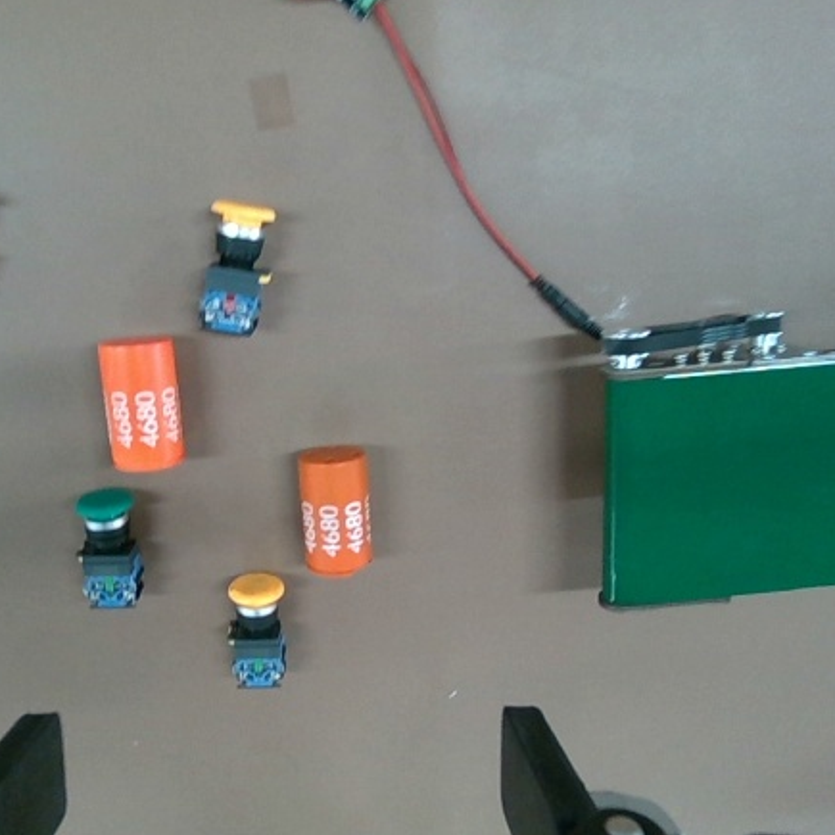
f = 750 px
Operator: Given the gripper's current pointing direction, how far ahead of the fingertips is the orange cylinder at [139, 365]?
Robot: Roughly 0.300m ahead of the tips.
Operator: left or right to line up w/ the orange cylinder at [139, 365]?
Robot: Looks like left.
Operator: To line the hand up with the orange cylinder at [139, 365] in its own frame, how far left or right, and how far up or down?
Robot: Move 0.110m left and 0.085m up.
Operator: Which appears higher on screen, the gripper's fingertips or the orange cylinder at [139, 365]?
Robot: The orange cylinder at [139, 365] is higher in the picture.
